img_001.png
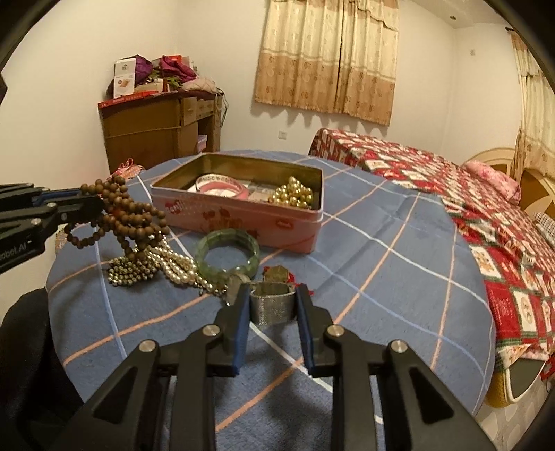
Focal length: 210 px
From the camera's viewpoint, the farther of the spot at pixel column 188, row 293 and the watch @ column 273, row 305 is the spot at pixel column 188, row 293.
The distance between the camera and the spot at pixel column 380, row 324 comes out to 14.6 cm.
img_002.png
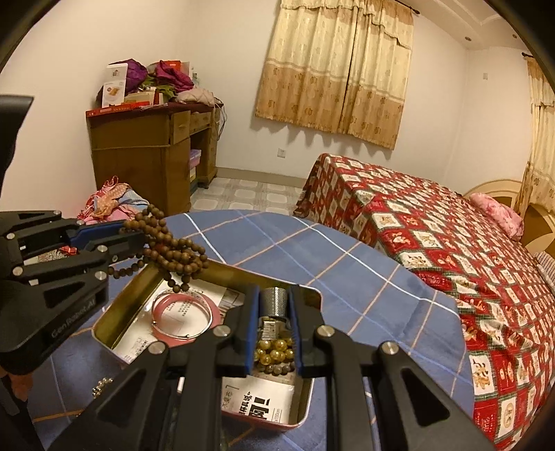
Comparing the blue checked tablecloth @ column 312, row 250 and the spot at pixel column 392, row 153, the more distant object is the spot at pixel column 392, row 153.
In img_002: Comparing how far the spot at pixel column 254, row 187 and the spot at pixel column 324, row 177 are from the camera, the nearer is the spot at pixel column 324, row 177.
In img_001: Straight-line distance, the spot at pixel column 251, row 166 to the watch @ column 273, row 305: 27.2 cm.
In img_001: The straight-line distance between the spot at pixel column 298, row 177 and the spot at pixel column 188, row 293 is 24.1 cm.
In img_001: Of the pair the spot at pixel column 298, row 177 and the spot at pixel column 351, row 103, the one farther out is the spot at pixel column 351, row 103.
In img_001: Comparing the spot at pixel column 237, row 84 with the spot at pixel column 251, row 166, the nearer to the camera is the spot at pixel column 251, row 166.
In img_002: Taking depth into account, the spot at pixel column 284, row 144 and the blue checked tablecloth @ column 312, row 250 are 192.6 cm apart.
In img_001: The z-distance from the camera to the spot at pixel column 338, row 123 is 201.0 cm.
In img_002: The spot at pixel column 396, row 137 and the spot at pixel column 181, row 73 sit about 210.3 cm from each other.
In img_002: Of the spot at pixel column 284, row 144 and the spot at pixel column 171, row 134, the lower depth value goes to the spot at pixel column 171, row 134.
